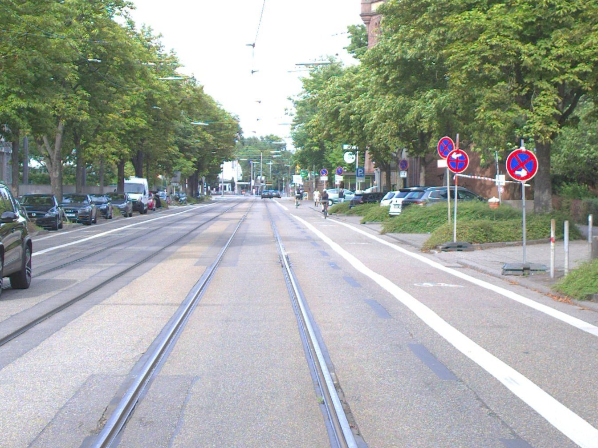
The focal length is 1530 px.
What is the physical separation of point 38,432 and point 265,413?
66.4 inches

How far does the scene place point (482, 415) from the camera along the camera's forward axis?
34.5 ft

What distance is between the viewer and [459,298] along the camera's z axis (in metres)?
22.1

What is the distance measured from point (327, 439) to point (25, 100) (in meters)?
45.7

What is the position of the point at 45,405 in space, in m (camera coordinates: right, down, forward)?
(-1.76, 1.25, 10.56)

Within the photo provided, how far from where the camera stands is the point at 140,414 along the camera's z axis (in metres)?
10.5

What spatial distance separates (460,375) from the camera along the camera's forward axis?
12515 millimetres

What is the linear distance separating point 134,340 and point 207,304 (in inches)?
202

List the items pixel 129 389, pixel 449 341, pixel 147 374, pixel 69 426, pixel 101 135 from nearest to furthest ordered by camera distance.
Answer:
pixel 69 426, pixel 129 389, pixel 147 374, pixel 449 341, pixel 101 135

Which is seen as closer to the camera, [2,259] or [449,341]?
[449,341]

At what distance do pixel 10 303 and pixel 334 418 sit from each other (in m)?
10.5

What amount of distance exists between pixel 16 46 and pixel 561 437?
38.8 metres

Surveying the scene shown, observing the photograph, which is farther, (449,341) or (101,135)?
(101,135)

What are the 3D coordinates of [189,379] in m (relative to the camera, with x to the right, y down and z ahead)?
(-0.88, 1.23, 12.15)

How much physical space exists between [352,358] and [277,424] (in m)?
4.04

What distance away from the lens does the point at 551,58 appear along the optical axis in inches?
1597

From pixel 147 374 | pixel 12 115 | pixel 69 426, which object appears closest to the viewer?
pixel 69 426

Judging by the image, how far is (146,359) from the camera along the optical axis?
13492mm

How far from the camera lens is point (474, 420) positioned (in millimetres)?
10183

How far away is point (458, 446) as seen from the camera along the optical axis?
9.18 m

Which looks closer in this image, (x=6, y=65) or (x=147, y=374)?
(x=147, y=374)

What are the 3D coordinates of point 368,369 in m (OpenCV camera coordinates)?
(0.59, 1.23, 13.02)

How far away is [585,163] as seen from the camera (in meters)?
60.1
